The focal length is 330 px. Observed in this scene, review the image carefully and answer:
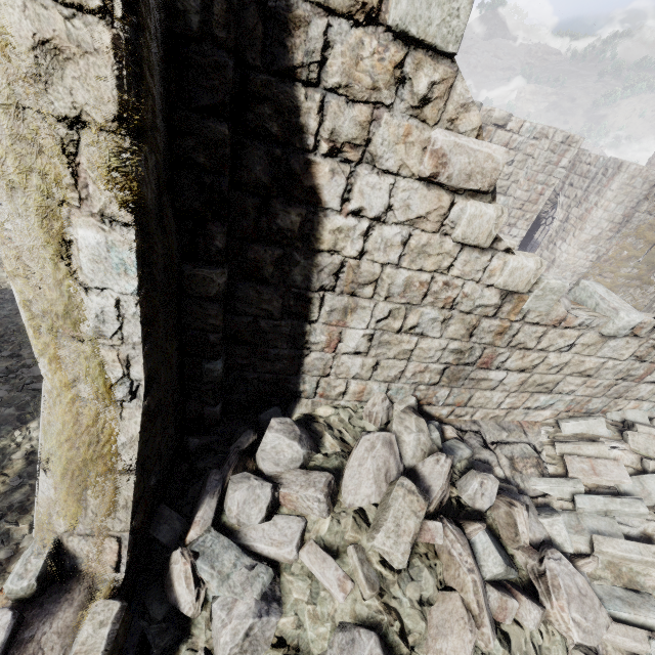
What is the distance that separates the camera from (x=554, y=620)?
3.01 m

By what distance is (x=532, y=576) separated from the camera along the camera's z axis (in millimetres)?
3256

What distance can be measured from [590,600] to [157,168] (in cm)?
524

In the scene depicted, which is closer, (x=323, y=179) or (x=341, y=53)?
(x=341, y=53)

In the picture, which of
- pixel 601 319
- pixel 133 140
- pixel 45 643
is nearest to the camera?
pixel 133 140

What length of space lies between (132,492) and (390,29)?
3686 millimetres

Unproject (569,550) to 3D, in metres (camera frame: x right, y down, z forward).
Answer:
(2.78, 2.56, 3.77)

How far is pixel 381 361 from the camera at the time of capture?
4.18 metres

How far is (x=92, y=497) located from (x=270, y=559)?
149 centimetres

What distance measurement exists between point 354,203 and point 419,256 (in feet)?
2.93

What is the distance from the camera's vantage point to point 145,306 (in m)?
2.10

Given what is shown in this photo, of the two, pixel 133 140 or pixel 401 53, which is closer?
pixel 133 140

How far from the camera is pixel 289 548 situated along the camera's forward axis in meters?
2.74

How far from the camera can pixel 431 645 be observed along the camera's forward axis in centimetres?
251

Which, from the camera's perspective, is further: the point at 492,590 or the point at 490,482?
the point at 490,482

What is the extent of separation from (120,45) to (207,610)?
3644 millimetres

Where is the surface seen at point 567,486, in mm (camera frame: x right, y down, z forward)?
(3220, 2135, 4395)

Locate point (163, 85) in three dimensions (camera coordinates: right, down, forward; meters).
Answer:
(-0.98, -1.45, 1.96)

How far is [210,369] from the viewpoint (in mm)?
3424

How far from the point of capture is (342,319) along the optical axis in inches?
145

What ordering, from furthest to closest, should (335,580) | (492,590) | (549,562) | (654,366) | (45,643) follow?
(654,366), (549,562), (492,590), (335,580), (45,643)

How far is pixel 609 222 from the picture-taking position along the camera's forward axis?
1318 centimetres

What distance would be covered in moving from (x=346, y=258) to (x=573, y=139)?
41.9 feet
